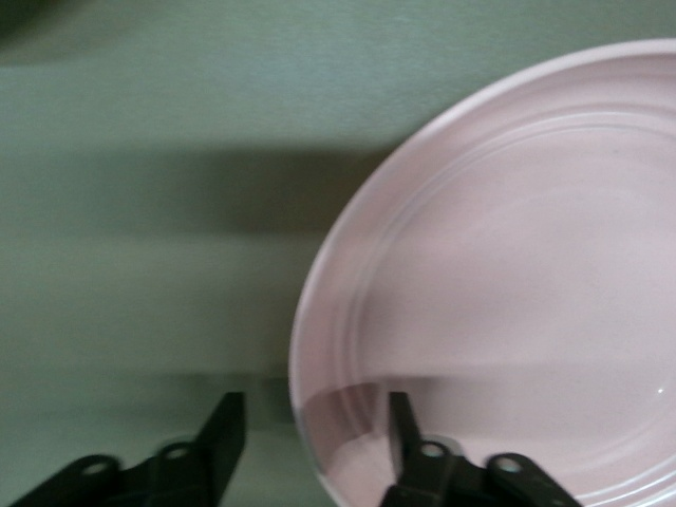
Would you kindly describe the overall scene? A glossy, round pink dish with a raised rim occupies the right side of the view and is partly cut off by the frame. It rests on a plain, pale green surface crossed by soft shadows. Two black gripper fingers extend into view from the bottom edge, one of them overlapping the dish.
What is the depth value of the salmon pink plate at column 508, row 274? Report lengths in metres. Round it. Answer in a sentence. The camera is 0.14 meters from the salmon pink plate at column 508, row 274.
How far is the spot at pixel column 94, row 143 from where the picture was taken? Report lengths in metres. Round it. Tell me briefly. Roughly 0.13 meters.
From this vantage point, how far off is the spot at pixel column 43, row 431? Report lengths in metres. Round it. Answer in a sentence. The spot at pixel column 43, row 431 sits about 0.16 meters away.
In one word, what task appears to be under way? Grasping
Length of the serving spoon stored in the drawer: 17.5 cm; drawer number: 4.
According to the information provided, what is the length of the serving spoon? 17.5 cm
Of the two, the spot at pixel column 338, row 74 and the spot at pixel column 254, row 414, which is closest to the camera? Tell me briefly. The spot at pixel column 338, row 74 is nearer.
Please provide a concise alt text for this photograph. A round pink dish rests on a pale green surface beneath two black gripper fingers.
